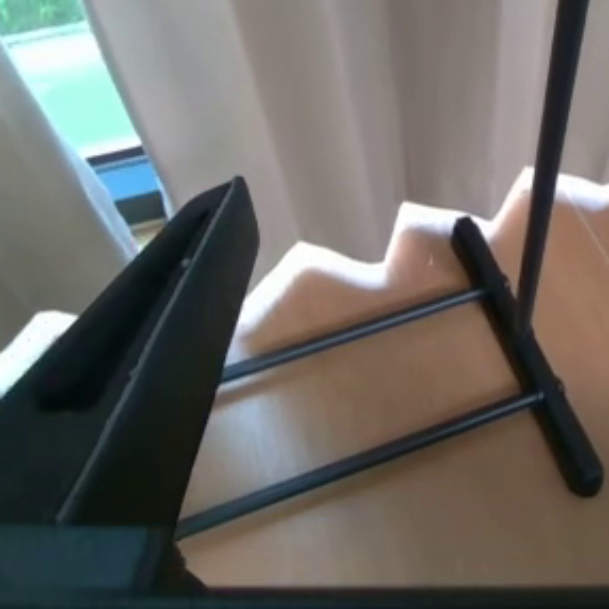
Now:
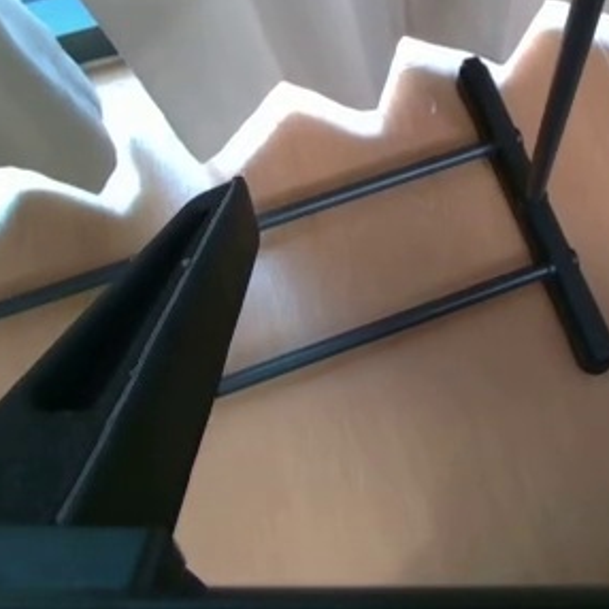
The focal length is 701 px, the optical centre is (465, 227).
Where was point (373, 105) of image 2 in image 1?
[379, 258]
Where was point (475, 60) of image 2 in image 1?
[467, 219]
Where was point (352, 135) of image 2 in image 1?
[359, 286]
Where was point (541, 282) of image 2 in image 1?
[530, 409]
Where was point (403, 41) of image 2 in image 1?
[404, 205]
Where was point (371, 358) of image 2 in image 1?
[372, 484]
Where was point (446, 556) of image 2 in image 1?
out of view
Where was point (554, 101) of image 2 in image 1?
[529, 234]
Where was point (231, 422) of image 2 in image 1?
[230, 551]
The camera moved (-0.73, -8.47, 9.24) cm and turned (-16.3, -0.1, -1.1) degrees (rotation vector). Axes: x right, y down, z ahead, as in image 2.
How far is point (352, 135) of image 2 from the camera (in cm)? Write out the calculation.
Same point in image 1: (359, 286)
Lens distortion: small
Without the rotation = (359, 286) rotated by (16.3, 0.1, 1.1) degrees = (359, 82)
Shift in y = 82 - 135 = -53 px
Pixels from centre = 82 - 227 = -145 px
Depth = (focal length · move down - pixels from centre · move ahead) / shift = (701 · (-8.47) - (-145) · 9.24) / (-53) = (-5937.47 - (-1339.8)) / (-53) = -4597.67 / (-53) = 86.7 cm
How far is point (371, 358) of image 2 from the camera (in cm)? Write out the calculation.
Same point in image 1: (372, 484)
Lens distortion: small
Without the rotation = (372, 484) rotated by (16.3, 0.1, 1.1) degrees = (376, 272)
Shift in y = 272 - 358 = -86 px
Pixels from centre = 272 - 227 = 45 px
Depth = (focal length · move down - pixels from centre · move ahead) / shift = (701 · (-8.47) - 45 · 9.24) / (-86) = (-5937.47 - 415.8) / (-86) = -6353.27 / (-86) = 73.9 cm
